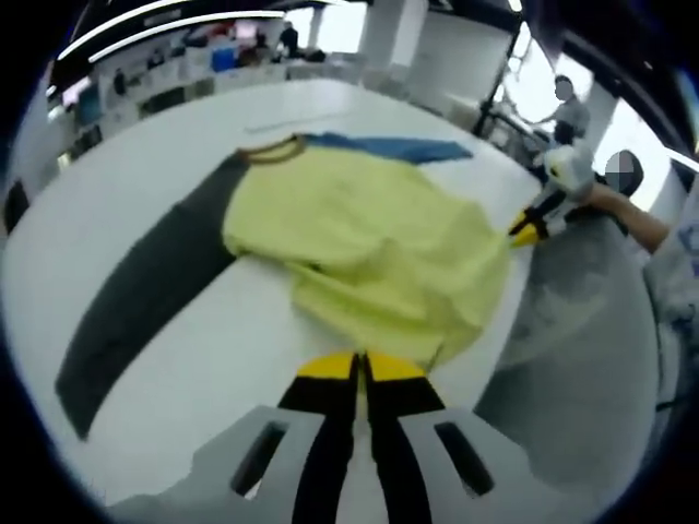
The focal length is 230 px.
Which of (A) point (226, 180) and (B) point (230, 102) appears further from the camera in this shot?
(B) point (230, 102)

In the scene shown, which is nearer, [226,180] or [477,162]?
[226,180]

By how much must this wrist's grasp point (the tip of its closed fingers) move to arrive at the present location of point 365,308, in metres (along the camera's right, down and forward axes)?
(0.009, -0.007, 0.062)

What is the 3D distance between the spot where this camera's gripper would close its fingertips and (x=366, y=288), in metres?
0.080

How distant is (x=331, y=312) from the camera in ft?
0.613

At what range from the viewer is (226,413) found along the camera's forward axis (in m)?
0.122

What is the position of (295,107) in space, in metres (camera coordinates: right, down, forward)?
(-0.183, -0.432, 0.566)

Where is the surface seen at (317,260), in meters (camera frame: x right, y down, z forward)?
(-0.036, 0.005, 0.205)

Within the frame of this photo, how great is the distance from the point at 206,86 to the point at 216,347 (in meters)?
2.683

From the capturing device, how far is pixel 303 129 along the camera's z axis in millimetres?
450

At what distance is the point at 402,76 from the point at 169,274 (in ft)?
14.833

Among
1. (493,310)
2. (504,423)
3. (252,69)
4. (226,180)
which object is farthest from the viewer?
(252,69)

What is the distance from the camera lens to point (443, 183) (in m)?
0.394

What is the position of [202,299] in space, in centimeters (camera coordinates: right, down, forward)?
(-14.2, 4.1, 17.6)

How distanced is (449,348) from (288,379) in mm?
141

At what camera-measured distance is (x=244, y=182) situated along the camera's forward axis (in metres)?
0.286

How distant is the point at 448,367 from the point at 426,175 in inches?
13.23

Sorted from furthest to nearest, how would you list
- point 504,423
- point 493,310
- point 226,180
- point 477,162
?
point 477,162 > point 226,180 > point 493,310 > point 504,423

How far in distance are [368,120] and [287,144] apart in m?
0.297

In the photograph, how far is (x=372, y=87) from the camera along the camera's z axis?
113.74 inches

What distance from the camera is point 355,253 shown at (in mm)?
210

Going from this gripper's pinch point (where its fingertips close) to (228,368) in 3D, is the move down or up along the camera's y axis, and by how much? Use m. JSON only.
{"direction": "down", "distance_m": 0.038}

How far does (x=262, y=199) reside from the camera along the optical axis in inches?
10.58

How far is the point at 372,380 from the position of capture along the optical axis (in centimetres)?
8.4

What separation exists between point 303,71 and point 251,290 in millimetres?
2899

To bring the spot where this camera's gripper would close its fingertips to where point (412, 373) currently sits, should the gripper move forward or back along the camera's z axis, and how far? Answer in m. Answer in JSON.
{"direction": "back", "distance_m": 0.039}

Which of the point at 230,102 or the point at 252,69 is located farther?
the point at 252,69
